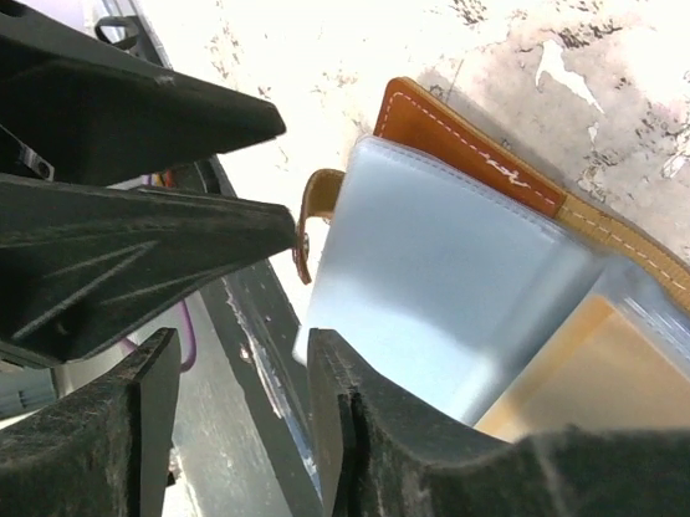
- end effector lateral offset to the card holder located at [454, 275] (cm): 5.2 to the right
